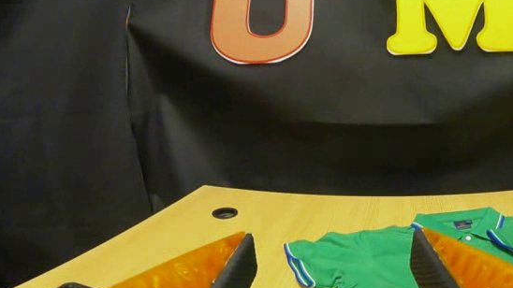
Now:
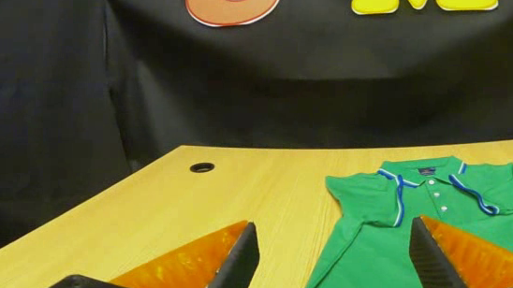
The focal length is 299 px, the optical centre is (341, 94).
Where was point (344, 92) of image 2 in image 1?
[377, 138]
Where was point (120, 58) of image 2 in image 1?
[142, 90]
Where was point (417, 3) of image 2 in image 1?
[457, 43]
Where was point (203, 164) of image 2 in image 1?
[226, 208]
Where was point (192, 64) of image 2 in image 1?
[217, 101]
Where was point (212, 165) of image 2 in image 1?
[235, 211]
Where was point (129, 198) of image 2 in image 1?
[146, 244]
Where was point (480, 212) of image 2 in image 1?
out of view
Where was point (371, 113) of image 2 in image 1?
[405, 161]
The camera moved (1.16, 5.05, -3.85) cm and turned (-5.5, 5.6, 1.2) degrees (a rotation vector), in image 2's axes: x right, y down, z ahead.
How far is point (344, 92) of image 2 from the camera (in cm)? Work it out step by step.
Match in image 1: (377, 138)
Lens distortion: too large to triangulate
Depth: about 66.5 cm
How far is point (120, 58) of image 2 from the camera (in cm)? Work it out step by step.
Match in image 1: (142, 90)
Lens distortion: too large to triangulate
Depth: about 65.0 cm
